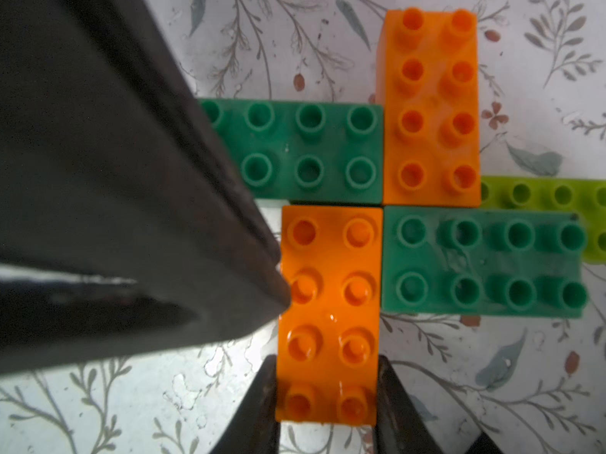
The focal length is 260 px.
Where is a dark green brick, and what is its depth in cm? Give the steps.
Position in the image: (479, 263)
Endpoints: (382, 259), (580, 264)
Apparent size = √((580 - 382)² + (264 - 259)²) = 198 px
True size ≈ 6.6 cm
Depth = focal length · true size / apparent size = 260 · 6.6 / 198 = 8.7 cm
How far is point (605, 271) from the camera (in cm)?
12.1
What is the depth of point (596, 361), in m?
0.12
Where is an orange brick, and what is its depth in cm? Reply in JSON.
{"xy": [330, 278], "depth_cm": 8.6}
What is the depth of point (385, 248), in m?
0.09
